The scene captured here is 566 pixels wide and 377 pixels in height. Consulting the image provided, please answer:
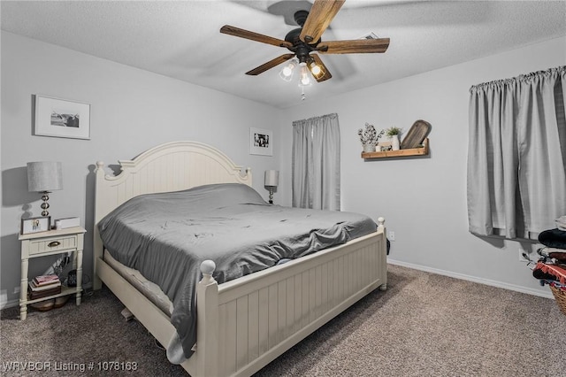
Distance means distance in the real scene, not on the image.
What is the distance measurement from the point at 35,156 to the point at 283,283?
255cm

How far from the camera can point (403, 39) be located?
2395mm

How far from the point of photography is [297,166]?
445cm

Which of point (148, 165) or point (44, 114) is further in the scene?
point (148, 165)

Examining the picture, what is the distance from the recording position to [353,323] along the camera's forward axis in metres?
1.99

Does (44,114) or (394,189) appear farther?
(394,189)

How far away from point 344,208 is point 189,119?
8.21 ft

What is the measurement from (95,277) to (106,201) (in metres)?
0.74

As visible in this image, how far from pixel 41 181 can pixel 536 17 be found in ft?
13.7

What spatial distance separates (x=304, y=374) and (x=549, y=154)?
276cm

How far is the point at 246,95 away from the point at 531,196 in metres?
3.55

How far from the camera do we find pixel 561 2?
1.90 meters

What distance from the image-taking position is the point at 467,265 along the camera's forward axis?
9.50 ft

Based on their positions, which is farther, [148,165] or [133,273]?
[148,165]

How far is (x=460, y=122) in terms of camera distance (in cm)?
291

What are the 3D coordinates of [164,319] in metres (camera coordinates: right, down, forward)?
(-0.64, 0.71, 1.44)

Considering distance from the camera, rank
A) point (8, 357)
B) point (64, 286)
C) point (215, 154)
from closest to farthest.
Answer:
point (8, 357) < point (64, 286) < point (215, 154)

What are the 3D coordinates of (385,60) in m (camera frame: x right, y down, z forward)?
(1.09, -1.37, 2.84)

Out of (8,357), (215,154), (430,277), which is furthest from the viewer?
(215,154)

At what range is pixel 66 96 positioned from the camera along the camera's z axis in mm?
2572

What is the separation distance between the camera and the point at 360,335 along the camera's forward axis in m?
1.83

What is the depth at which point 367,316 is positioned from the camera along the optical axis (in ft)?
6.88

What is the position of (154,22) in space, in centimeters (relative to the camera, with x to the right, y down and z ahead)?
(-105, -135, 216)
